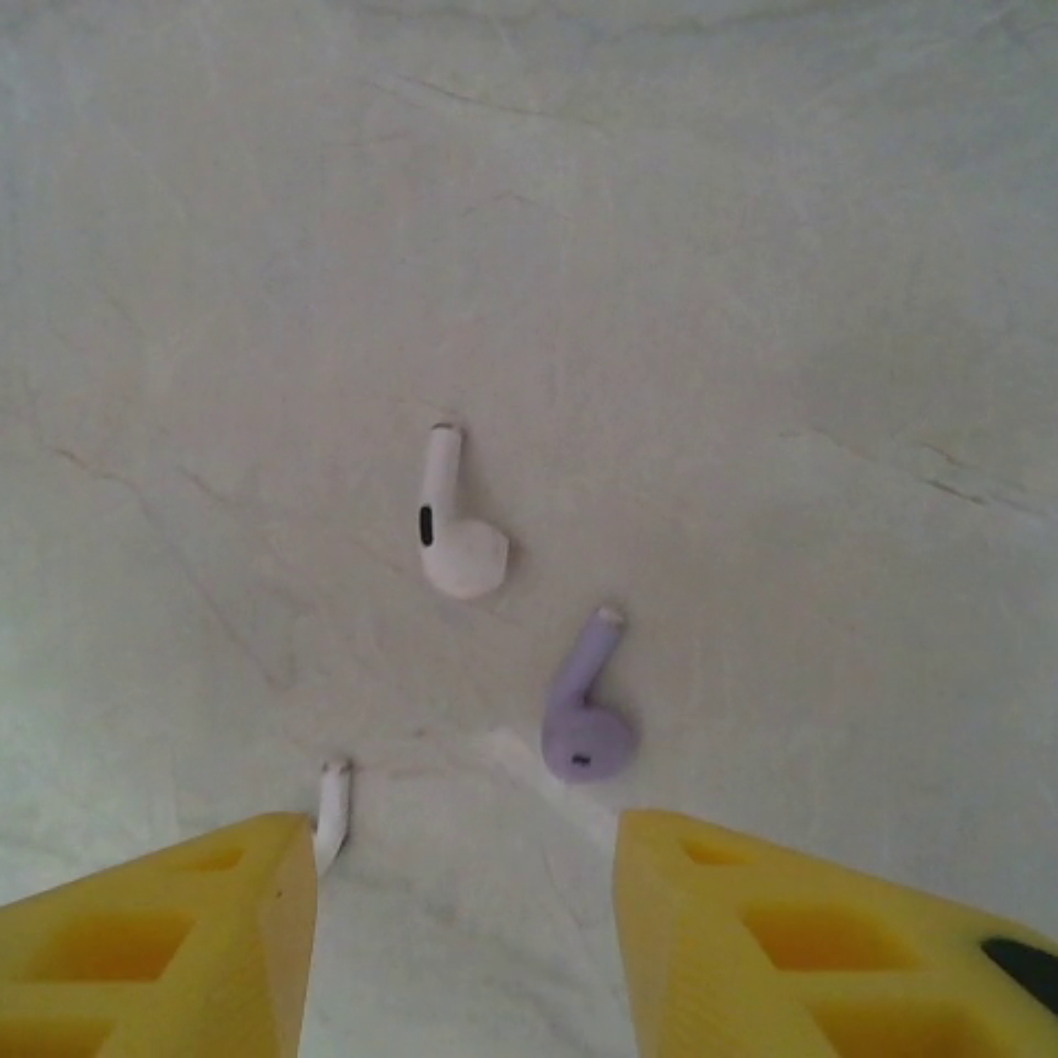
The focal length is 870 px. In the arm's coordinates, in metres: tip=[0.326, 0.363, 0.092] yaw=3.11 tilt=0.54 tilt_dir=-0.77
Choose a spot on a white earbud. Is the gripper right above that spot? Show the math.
White earbud: at (459, 541)
Where the gripper would land: (625, 678)
Gap right in the picture: about -0.029 m
Gap up in the picture: about 0.026 m
Picture right, in the arm's axes = (cos(yaw), sin(yaw)) = (cos(3.11), sin(3.11)) = (-1.000, 0.032)
Picture up, in the arm's axes = (-sin(yaw), cos(yaw)) = (-0.032, -1.000)
Move = gap right * picture right + gap up * picture up = -0.029 * (-1.000, 0.032) + 0.026 * (-0.032, -1.000) = (0.028, -0.027) m
New position = tip + move = (0.326, 0.363) + (0.028, -0.027) = (0.354, 0.336) m
Distance to move = sqrt(0.028^2 + (-0.027)^2) = 0.039 m
Lined up (within 0.02 m)? 0.039 >= 0.02, so no
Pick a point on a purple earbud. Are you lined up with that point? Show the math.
Purple earbud: at (585, 719)
Where the gripper would land: (625, 678)
Gap right in the picture: about -0.006 m
Gap up in the picture: about -0.006 m
Picture right, in the arm's axes = (cos(yaw), sin(yaw)) = (cos(3.11), sin(3.11)) = (-1.000, 0.032)
Picture up, in the arm's axes = (-sin(yaw), cos(yaw)) = (-0.032, -1.000)
Move = gap right * picture right + gap up * picture up = -0.006 * (-1.000, 0.032) + (-0.006) * (-0.032, -1.000) = (0.006, 0.006) m
New position = tip + move = (0.326, 0.363) + (0.006, 0.006) = (0.332, 0.369) m
Distance to move = sqrt(0.006^2 + 0.006^2) = 0.008 m
Lined up (within 0.02 m)? 0.008 < 0.02, so yes
